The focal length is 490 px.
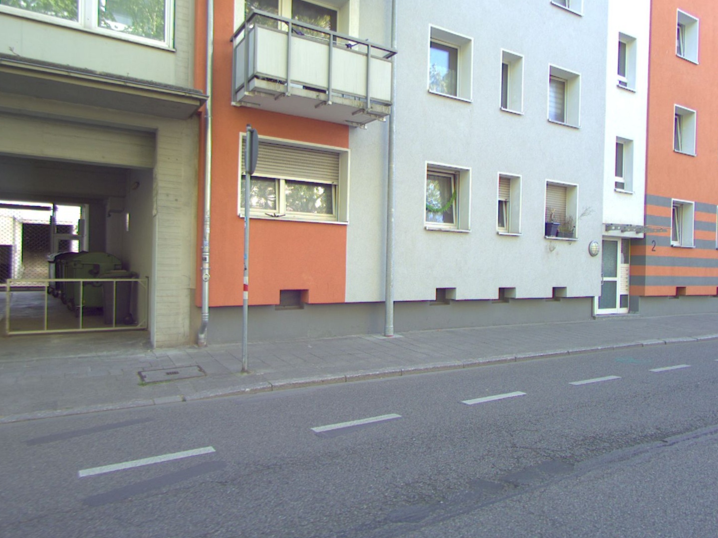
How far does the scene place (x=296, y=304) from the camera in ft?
29.7

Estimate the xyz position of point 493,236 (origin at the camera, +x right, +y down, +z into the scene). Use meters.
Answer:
(3.04, -0.71, 11.42)

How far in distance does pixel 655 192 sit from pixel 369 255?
10.3 meters

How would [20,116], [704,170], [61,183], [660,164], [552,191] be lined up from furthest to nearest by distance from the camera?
1. [704,170]
2. [660,164]
3. [552,191]
4. [61,183]
5. [20,116]

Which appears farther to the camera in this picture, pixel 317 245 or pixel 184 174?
pixel 317 245

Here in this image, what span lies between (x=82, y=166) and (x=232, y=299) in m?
6.29

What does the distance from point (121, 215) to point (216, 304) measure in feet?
19.0

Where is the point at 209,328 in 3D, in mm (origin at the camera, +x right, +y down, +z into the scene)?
(-2501, 961, 8058)

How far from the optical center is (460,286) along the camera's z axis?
35.7ft

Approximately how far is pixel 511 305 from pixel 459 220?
8.39 feet

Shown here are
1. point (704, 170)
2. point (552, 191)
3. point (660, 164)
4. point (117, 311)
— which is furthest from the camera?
point (704, 170)

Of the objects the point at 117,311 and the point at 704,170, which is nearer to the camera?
the point at 117,311

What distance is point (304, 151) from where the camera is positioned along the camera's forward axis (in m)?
9.07

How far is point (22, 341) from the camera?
720 cm

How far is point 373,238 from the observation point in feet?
31.5

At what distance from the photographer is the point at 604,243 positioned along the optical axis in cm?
1470

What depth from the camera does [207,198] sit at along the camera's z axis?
7802mm

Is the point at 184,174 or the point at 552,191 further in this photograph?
the point at 552,191

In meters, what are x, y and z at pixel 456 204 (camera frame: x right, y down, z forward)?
(2.15, -1.38, 11.15)

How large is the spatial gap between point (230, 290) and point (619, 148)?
40.0 feet

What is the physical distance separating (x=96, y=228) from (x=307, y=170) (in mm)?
10936

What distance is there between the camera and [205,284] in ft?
25.4

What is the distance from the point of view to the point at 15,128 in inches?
272
